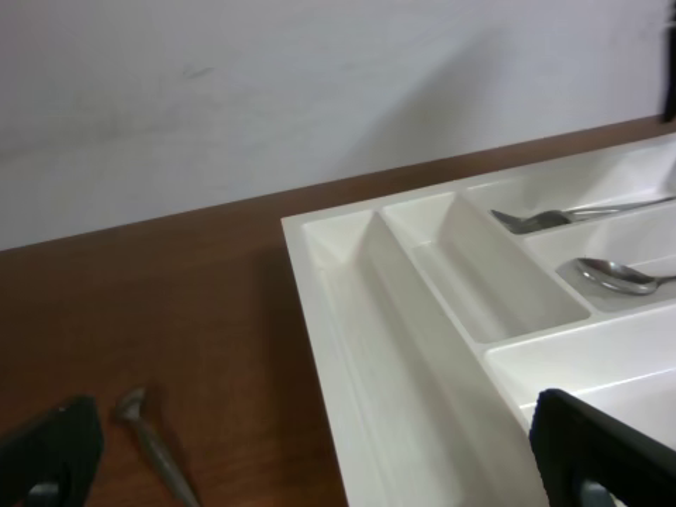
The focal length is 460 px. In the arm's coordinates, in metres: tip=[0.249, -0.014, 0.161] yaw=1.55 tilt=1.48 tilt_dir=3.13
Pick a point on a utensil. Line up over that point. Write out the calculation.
Utensil: at (128, 406)
Going straight down, the gripper lands: below the picture
Offset right in the picture ≈ -0.159 m
Offset up in the picture ≈ 0.156 m
Picture right, in the arm's axes = (cos(yaw), sin(yaw)) = (cos(1.55), sin(1.55)) = (0.021, 1.000)
Picture up, in the arm's axes = (-sin(yaw), cos(yaw)) = (-1.000, 0.021)
Move = offset right · picture right + offset up · picture up = -0.159 · (0.021, 1.000) + 0.156 · (-1.000, 0.021) = (-0.159, -0.156) m
Goal = tip + move = (0.249, -0.014) + (-0.159, -0.156) = (0.090, -0.170) m
Length of the move = √((-0.159)² + (-0.156)²) = 0.223 m
Lined up before the move (within 0.02 m)? 0.223 ≥ 0.02, so no
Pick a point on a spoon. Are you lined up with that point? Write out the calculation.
Spoon: at (617, 276)
Going straight down, the gripper lands: below the picture
Offset right in the picture ≈ 0.216 m
Offset up in the picture ≈ 0.235 m
Picture right, in the arm's axes = (cos(yaw), sin(yaw)) = (cos(1.55), sin(1.55)) = (0.021, 1.000)
Picture up, in the arm's axes = (-sin(yaw), cos(yaw)) = (-1.000, 0.021)
Move = offset right · picture right + offset up · picture up = 0.216 · (0.021, 1.000) + 0.235 · (-1.000, 0.021) = (-0.230, 0.221) m
Goal = tip + move = (0.249, -0.014) + (-0.230, 0.221) = (0.019, 0.207) m
Length of the move = √((-0.230)² + 0.221²) = 0.319 m
Lined up (within 0.02 m)? 0.319 ≥ 0.02, so no
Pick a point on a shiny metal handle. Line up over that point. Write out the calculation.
Shiny metal handle: at (151, 442)
Going straight down, the gripper lands: below the picture
Offset right in the picture ≈ -0.134 m
Offset up in the picture ≈ 0.125 m
Picture right, in the arm's axes = (cos(yaw), sin(yaw)) = (cos(1.55), sin(1.55)) = (0.021, 1.000)
Picture up, in the arm's axes = (-sin(yaw), cos(yaw)) = (-1.000, 0.021)
Move = offset right · picture right + offset up · picture up = -0.134 · (0.021, 1.000) + 0.125 · (-1.000, 0.021) = (-0.128, -0.131) m
Goal = tip + move = (0.249, -0.014) + (-0.128, -0.131) = (0.121, -0.145) m
Length of the move = √((-0.128)² + (-0.131)²) = 0.183 m
Lined up before the move (within 0.02 m)? 0.183 ≥ 0.02, so no
